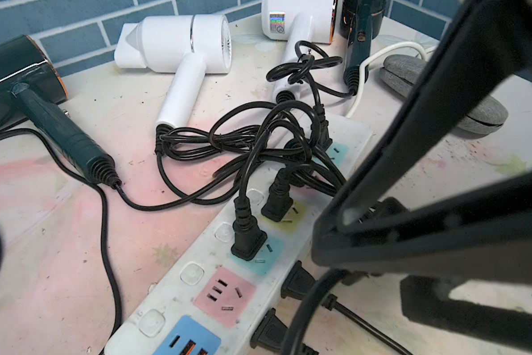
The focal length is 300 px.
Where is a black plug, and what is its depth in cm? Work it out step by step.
Position in the image: (280, 201)
Edges: (272, 219), (289, 174)
Span in pixels = sqrt((289 - 272)**2 + (219 - 174)**2) = 48 px
Actual span ~ 3.7 cm
Depth = focal length * actual span / span in pixels = 300 * 3.7 / 48 = 23.1 cm
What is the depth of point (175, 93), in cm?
35.2
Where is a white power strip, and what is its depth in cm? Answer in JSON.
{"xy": [179, 346], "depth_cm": 19.2}
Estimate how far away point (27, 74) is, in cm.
34.7
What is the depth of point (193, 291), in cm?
21.3
